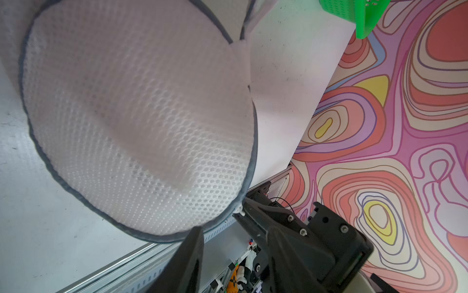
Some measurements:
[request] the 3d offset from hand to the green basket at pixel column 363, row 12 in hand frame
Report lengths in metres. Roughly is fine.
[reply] right by 0.19 m, up by 0.14 m, forward by 0.24 m
